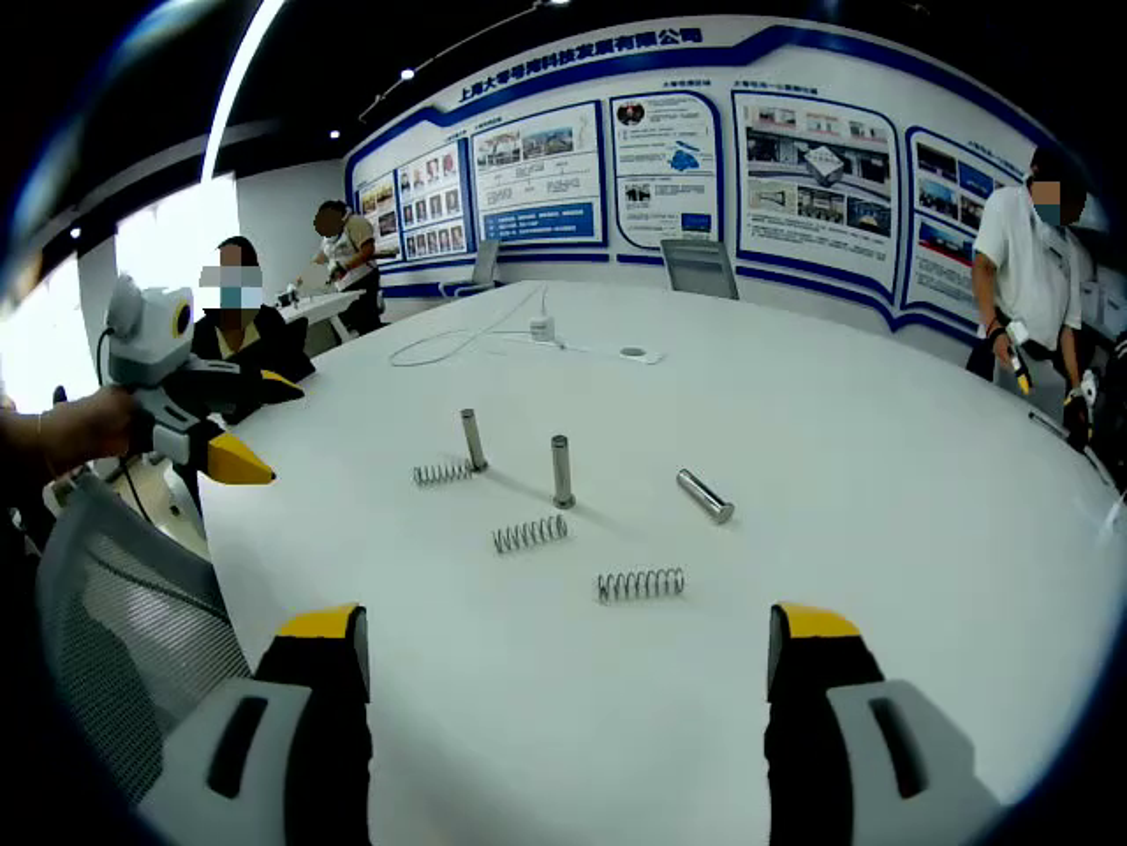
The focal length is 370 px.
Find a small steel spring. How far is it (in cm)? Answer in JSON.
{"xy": [522, 536], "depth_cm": 25.3}
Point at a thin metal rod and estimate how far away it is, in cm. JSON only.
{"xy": [560, 457], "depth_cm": 25.7}
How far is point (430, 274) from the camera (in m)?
3.253
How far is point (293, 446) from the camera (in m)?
0.378
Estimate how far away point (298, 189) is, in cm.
277.8
